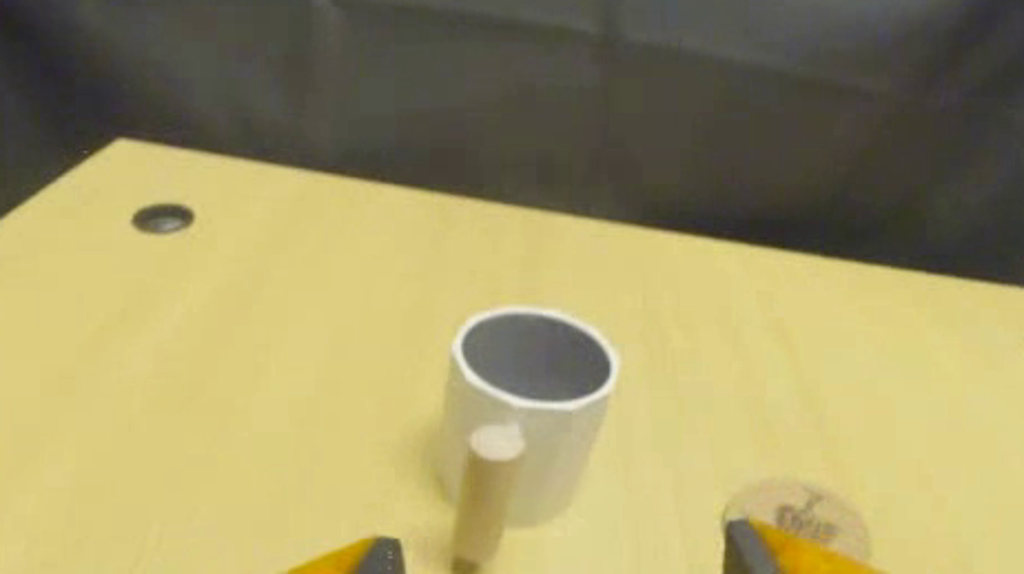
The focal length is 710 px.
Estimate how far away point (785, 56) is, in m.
0.748
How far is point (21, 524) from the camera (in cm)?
26.7
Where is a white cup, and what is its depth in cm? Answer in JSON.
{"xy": [530, 364], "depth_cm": 40.1}
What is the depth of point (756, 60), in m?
0.753
